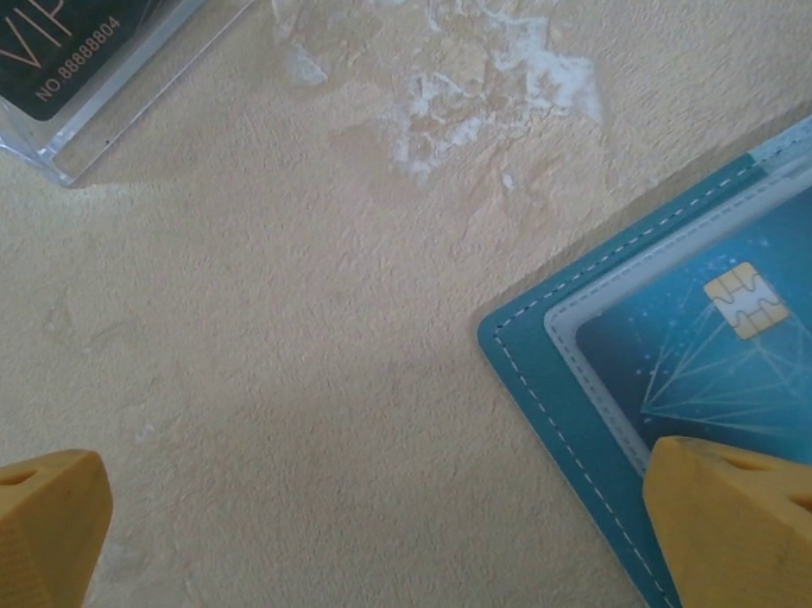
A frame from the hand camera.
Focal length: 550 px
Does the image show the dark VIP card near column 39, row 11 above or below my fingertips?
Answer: above
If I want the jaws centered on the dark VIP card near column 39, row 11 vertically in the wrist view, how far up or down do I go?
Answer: up 7 cm
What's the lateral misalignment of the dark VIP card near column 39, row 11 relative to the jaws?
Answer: left 7 cm
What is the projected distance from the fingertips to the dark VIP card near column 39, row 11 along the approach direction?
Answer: 5 cm
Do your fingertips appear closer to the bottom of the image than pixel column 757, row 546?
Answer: no
